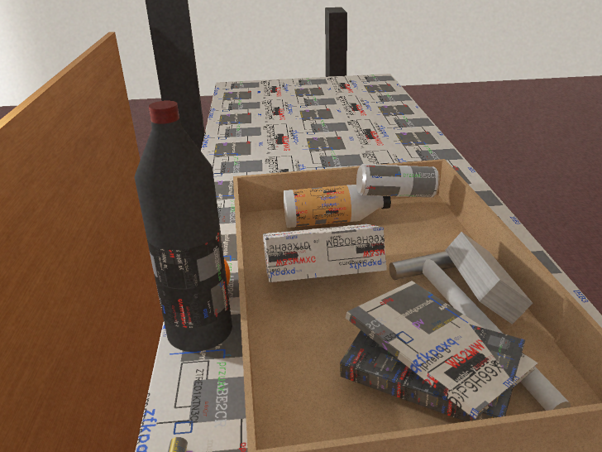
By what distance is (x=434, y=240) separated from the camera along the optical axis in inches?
35.87

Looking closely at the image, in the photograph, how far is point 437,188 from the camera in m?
0.915

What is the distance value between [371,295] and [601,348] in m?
0.300

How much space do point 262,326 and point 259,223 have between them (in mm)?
284

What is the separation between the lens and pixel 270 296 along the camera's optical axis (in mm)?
791

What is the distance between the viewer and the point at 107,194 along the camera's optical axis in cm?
154.7

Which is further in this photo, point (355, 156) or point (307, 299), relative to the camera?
point (355, 156)

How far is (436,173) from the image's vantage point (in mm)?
915

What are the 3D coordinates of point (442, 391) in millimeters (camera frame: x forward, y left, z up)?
(558, -147, -172)

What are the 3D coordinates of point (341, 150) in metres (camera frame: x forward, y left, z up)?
(1.281, -0.095, 0.179)

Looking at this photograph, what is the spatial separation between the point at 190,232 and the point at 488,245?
1.595ft

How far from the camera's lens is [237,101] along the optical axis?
5.403ft

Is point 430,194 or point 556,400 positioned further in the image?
point 430,194

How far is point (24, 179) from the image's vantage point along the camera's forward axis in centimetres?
103.5

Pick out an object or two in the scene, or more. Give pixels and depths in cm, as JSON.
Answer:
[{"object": "hammer", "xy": [468, 308], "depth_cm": 71.5}, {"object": "box", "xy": [324, 252], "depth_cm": 74.7}, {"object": "block", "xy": [488, 278], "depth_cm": 68.5}, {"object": "bottle", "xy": [183, 233], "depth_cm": 61.4}]

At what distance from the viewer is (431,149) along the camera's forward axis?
1268 millimetres

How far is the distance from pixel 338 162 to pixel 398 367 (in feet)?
2.242

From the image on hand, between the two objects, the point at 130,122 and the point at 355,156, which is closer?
the point at 355,156
